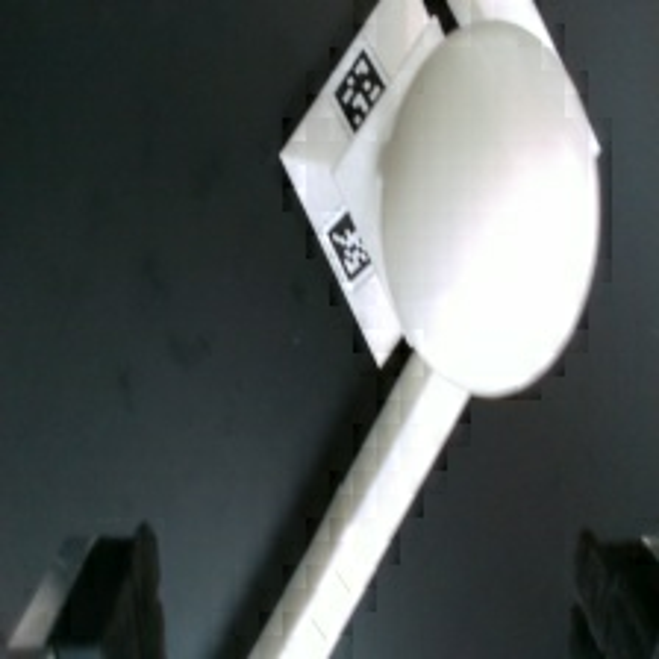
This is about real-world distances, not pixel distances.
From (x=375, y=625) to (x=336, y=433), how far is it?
0.248 feet

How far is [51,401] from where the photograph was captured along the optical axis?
9.86 inches

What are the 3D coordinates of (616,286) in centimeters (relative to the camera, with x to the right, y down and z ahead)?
(17.0, -1.3, 28.2)

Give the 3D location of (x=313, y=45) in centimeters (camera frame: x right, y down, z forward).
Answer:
(-1.1, -8.3, 24.5)

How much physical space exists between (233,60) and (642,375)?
0.267 metres

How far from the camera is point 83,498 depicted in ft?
0.850

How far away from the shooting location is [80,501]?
0.259 metres

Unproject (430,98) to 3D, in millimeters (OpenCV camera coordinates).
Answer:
(27, -35, 130)

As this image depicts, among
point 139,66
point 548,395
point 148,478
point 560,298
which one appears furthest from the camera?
point 548,395

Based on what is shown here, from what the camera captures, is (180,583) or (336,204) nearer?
(336,204)

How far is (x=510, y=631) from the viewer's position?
0.992ft

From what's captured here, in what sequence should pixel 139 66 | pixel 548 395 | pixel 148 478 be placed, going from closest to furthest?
pixel 139 66 < pixel 148 478 < pixel 548 395

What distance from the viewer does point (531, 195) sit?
0.398 feet

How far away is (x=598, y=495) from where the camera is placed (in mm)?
298

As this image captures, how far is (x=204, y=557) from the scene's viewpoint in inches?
10.70

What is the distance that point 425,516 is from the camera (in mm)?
285

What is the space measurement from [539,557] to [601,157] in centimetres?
14.3

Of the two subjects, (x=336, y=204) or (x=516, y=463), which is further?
(x=516, y=463)

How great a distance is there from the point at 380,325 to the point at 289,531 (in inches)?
3.50

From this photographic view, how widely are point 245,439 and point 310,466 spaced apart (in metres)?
0.039

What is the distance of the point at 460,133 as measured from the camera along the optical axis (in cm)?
12.4

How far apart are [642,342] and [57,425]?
34.3 cm
